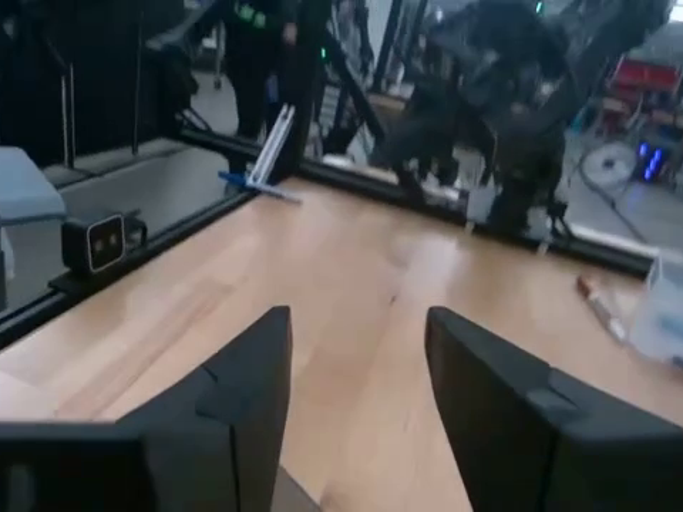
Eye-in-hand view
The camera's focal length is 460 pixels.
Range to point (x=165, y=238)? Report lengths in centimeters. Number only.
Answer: 49
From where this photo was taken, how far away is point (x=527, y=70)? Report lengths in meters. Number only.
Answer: 0.51
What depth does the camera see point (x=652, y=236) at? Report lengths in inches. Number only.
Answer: 112
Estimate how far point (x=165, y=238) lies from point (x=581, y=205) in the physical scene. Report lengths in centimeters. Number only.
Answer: 309
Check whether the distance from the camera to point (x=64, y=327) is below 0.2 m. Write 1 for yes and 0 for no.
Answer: 0
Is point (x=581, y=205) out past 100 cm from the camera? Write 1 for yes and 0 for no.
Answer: 1
